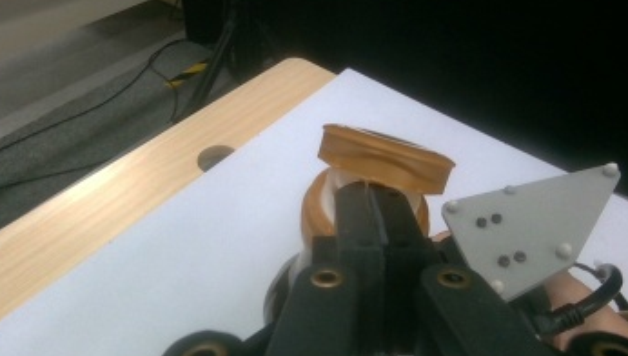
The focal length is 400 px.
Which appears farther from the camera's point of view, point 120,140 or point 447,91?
point 120,140

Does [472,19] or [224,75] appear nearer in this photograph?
[472,19]

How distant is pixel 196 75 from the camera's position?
1.72 m

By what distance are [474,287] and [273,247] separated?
32.3 cm

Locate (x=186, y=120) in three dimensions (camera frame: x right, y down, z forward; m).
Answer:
(-0.165, -0.074, 0.519)

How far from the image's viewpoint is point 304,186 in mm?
435

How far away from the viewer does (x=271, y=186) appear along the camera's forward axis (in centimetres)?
43.0

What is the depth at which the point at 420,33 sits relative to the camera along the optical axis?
105.5cm

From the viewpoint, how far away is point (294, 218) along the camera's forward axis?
1.323 feet

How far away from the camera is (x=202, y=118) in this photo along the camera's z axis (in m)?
0.53

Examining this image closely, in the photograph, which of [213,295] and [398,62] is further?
[398,62]

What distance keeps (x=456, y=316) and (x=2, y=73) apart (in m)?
2.00

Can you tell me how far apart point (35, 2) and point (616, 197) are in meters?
1.60

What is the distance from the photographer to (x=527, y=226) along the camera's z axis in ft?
0.54

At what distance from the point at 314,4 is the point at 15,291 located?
1.15m

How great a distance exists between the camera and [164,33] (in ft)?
6.24

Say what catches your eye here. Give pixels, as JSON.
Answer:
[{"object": "tilted lid", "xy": [385, 155]}]

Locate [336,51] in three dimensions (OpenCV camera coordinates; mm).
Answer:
(75, -411, 1299)
